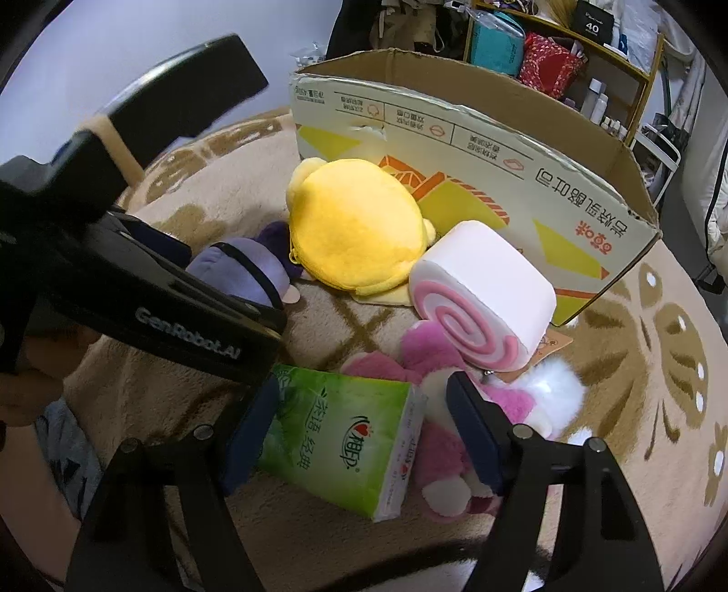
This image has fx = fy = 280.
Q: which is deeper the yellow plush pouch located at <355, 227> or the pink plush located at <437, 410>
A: The yellow plush pouch.
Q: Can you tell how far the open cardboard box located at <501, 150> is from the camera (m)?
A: 0.110 meters.
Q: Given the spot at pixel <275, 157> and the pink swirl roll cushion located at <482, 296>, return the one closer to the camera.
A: The pink swirl roll cushion located at <482, 296>.
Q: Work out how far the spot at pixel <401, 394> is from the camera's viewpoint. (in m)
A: 0.091 meters.
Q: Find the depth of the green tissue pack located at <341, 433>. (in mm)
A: 90 millimeters.
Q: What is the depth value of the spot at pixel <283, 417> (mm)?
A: 106 millimeters.
